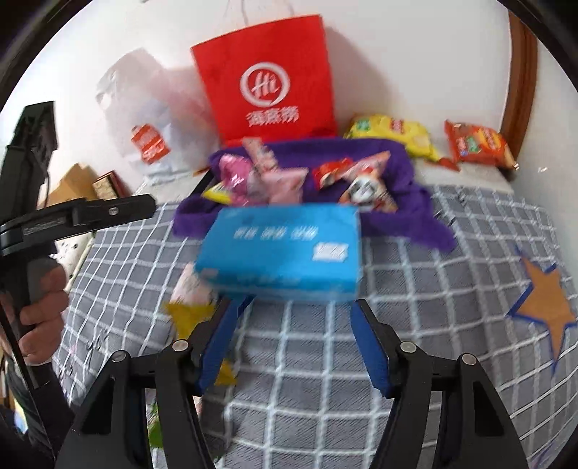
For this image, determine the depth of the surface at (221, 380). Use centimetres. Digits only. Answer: 17
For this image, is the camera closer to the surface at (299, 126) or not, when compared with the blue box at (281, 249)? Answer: no
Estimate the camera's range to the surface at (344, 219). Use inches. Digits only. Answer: 8
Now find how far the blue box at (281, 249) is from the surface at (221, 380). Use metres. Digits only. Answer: 0.13
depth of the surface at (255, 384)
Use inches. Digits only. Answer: 7
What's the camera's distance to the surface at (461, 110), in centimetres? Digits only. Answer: 34
